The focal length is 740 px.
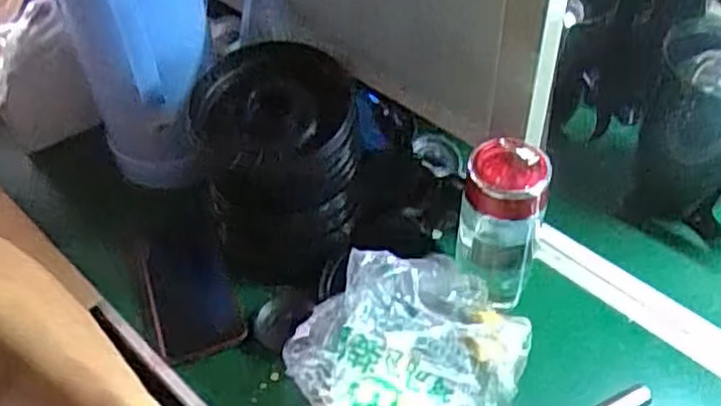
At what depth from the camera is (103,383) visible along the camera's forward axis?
1.207ft

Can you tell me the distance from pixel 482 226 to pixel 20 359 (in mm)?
358

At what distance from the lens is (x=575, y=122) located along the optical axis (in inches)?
33.91

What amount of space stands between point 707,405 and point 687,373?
3.1 cm

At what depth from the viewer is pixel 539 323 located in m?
0.676

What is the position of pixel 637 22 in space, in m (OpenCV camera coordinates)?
(0.312, -0.202, 0.807)

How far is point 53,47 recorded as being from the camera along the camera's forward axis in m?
0.740

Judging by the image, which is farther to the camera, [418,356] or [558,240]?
[558,240]

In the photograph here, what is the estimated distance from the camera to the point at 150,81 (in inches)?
26.61

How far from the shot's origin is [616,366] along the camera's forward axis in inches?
25.69

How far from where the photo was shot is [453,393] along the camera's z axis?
574 millimetres

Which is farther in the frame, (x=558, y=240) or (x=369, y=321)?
(x=558, y=240)

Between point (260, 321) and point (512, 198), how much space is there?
24.8cm

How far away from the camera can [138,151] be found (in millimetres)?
779

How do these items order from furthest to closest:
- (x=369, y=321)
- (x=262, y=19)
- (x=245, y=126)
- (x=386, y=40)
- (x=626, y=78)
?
(x=386, y=40) > (x=626, y=78) > (x=262, y=19) > (x=245, y=126) > (x=369, y=321)

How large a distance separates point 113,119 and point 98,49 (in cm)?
8.6

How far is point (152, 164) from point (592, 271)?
466 mm

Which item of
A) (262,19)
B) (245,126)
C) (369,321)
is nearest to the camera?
(369,321)

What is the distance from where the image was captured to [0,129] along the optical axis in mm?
859

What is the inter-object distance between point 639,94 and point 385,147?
298 mm

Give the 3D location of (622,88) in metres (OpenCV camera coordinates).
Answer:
(0.298, -0.130, 0.820)

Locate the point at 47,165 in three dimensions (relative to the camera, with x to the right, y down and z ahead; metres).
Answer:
(-0.357, -0.043, 0.858)

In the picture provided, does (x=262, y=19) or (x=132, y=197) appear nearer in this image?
(x=262, y=19)
